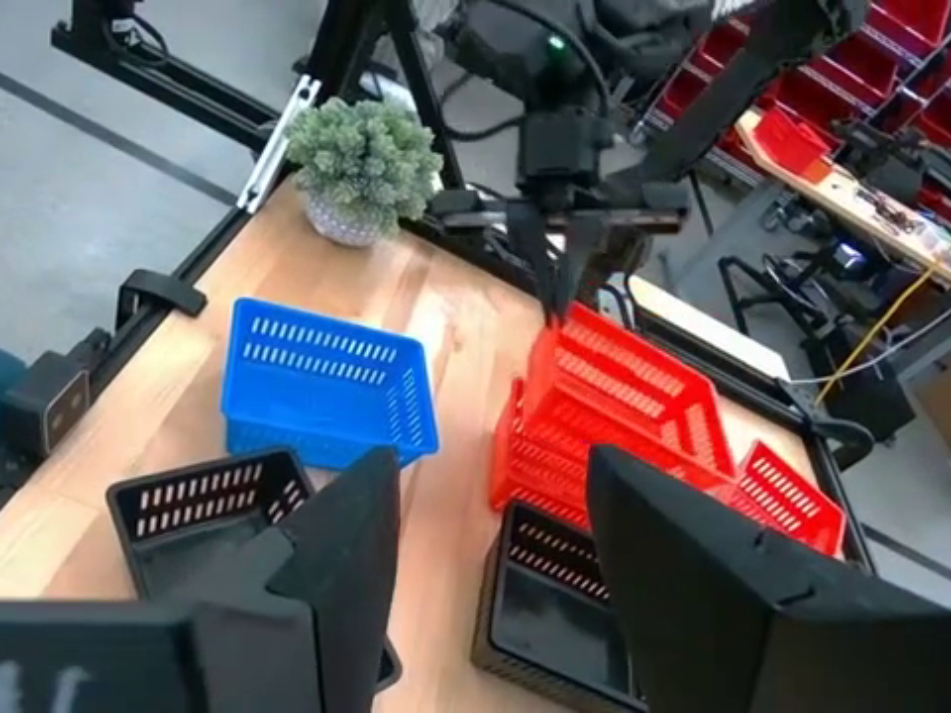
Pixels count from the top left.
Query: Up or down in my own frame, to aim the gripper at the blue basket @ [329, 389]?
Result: down
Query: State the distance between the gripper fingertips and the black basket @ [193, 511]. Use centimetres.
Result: 32.8
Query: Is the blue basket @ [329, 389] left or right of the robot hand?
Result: left
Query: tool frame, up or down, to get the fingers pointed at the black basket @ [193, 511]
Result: down
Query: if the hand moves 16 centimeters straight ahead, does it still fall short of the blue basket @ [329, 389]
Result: Yes.
